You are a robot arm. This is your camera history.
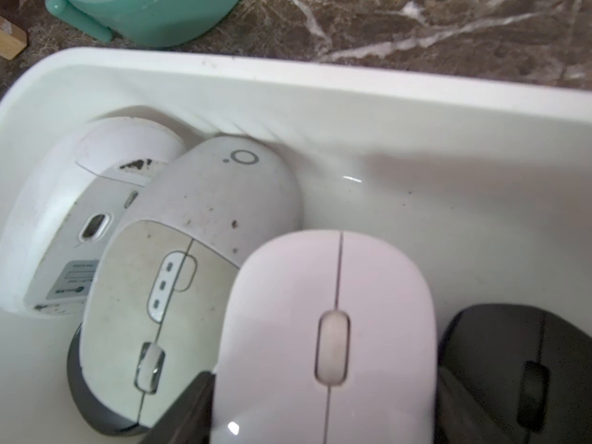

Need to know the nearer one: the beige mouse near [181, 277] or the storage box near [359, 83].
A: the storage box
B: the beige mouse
A

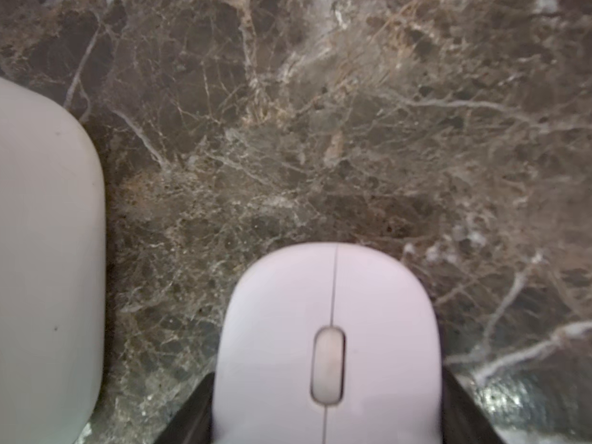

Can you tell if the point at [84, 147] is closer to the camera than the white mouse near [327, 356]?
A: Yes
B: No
B

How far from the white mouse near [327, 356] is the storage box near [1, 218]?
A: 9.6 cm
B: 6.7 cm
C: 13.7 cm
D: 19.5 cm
A

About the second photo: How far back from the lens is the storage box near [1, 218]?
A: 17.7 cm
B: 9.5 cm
B

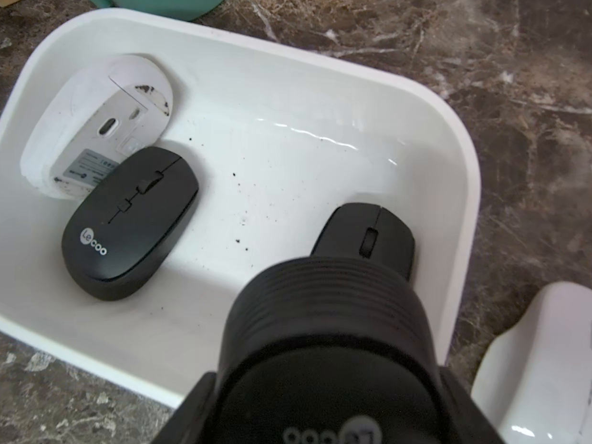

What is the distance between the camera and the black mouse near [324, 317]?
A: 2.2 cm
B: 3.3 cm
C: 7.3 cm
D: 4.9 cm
C

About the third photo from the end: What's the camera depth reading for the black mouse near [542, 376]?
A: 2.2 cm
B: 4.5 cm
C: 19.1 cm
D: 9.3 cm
D

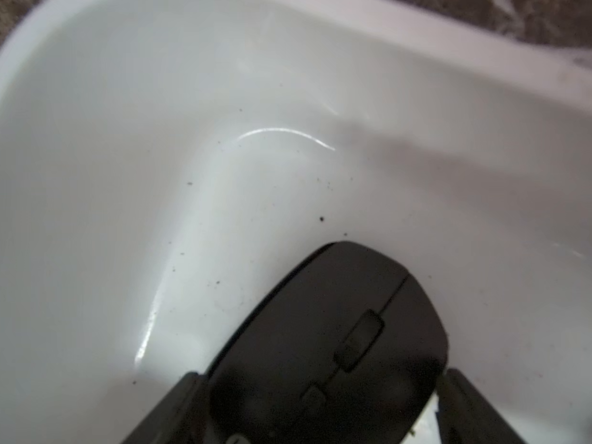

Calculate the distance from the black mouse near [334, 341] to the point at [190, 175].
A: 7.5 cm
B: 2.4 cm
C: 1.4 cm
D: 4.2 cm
A

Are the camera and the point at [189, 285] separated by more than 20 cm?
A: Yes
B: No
B

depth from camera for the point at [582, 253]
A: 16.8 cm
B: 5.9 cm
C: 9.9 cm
C

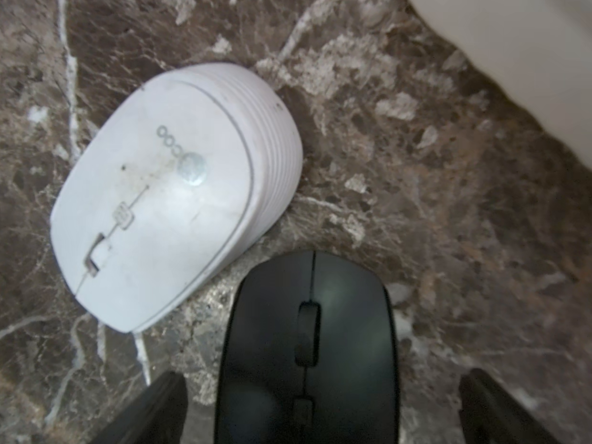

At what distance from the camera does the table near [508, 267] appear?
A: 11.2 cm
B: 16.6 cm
A

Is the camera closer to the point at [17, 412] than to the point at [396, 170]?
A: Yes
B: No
B

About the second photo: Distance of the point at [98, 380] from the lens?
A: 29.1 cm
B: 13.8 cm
B

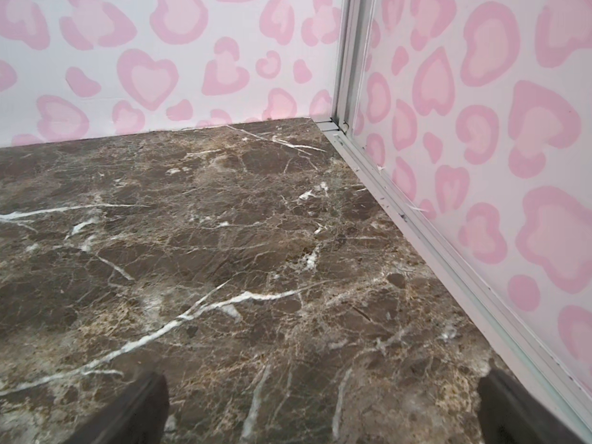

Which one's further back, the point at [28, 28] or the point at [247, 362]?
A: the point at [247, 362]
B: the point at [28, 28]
B

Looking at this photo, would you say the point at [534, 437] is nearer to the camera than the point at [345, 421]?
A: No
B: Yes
B

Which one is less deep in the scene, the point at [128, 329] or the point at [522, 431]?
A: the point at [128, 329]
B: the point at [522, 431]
B

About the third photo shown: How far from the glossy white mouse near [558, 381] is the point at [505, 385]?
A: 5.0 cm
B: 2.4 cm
B

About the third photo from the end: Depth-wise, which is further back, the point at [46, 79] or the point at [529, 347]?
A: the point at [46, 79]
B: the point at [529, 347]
B

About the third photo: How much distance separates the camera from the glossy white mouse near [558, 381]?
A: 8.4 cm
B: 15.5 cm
B

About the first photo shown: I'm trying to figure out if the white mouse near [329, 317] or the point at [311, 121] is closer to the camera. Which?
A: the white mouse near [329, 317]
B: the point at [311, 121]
A

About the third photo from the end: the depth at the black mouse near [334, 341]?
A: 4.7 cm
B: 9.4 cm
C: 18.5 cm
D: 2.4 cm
B

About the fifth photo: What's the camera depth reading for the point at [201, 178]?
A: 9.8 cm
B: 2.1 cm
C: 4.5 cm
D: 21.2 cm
A

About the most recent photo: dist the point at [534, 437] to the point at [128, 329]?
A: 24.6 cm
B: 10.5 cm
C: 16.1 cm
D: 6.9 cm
A

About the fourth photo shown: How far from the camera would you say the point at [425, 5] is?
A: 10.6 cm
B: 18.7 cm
A

